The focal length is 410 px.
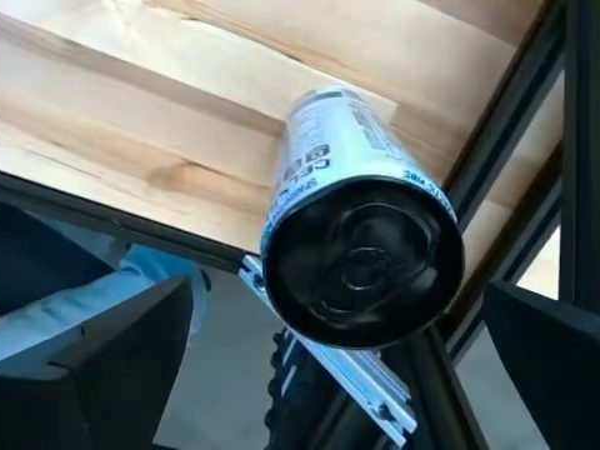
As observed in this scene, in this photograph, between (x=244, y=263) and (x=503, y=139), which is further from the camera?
(x=244, y=263)

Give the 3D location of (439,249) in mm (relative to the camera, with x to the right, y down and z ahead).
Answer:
(40, 7, 115)

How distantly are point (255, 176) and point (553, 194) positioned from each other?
7.77 inches

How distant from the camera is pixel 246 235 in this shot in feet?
0.952

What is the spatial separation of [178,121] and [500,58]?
19.7 cm

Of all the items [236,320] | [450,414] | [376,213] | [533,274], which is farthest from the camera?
[236,320]

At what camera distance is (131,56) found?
235mm

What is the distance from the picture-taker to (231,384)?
3.906 ft

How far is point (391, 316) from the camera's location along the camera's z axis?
0.121m

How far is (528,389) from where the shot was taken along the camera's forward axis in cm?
9.0

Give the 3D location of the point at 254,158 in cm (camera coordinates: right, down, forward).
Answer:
(-2.9, -4.3, 26.4)

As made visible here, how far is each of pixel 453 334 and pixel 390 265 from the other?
0.223m

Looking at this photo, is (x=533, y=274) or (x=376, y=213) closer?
(x=376, y=213)

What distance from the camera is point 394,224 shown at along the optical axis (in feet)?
0.365

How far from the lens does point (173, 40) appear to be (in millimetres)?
231

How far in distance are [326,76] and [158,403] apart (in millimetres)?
205

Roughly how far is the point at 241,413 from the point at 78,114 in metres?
1.193

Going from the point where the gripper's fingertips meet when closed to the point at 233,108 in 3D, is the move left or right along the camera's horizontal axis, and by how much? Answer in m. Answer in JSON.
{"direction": "left", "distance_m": 0.054}

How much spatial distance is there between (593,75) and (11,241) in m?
0.840

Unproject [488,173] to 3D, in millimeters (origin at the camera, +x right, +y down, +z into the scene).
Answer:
(121, -33, 258)

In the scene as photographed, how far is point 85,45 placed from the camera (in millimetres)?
232

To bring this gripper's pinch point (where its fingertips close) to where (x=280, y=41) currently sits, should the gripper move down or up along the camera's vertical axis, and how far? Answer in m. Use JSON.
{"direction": "up", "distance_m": 0.123}

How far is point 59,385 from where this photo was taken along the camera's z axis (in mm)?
53

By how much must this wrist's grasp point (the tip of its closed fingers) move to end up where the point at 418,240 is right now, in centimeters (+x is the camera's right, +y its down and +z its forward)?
(2.0, -1.5, 0.5)

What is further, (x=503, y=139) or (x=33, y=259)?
(x=33, y=259)

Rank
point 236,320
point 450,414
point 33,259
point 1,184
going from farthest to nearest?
point 236,320, point 33,259, point 1,184, point 450,414

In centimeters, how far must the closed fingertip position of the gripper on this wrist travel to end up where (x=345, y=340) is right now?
2.0
